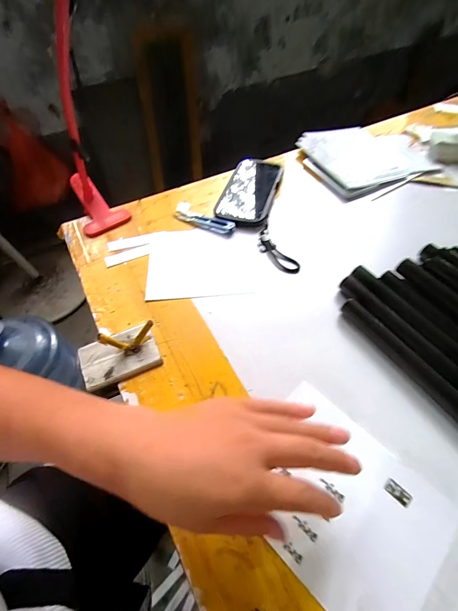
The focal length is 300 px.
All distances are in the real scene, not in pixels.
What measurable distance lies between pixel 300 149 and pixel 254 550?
2.060 ft

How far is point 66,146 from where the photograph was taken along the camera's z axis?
1172 millimetres

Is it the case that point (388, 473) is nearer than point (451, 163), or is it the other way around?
point (388, 473)

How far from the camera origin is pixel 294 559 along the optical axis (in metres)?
0.234

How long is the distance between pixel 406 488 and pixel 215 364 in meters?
0.203

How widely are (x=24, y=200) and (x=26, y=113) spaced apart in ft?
1.039

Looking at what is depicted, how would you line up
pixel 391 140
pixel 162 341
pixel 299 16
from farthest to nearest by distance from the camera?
pixel 299 16 > pixel 391 140 > pixel 162 341

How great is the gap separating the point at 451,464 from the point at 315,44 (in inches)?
68.06

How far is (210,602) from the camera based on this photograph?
0.223m

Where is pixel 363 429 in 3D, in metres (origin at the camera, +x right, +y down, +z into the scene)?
(0.128, 0.118, 0.291)

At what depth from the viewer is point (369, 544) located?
0.241 meters

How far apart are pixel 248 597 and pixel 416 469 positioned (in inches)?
6.84

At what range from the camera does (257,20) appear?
3.972ft

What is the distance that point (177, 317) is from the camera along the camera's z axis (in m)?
0.367

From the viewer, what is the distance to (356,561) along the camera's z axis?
235 millimetres

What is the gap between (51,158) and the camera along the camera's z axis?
1.179 meters

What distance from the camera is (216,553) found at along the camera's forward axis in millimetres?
238

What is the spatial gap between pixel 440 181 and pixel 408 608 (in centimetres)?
56.1

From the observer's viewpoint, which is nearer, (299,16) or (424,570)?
(424,570)

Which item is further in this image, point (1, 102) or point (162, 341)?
point (1, 102)

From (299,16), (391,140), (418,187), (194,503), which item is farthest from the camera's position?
(299,16)

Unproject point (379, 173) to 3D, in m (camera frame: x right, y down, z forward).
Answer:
(0.259, -0.226, 0.523)

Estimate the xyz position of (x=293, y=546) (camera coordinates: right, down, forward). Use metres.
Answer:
(0.051, 0.189, 0.239)
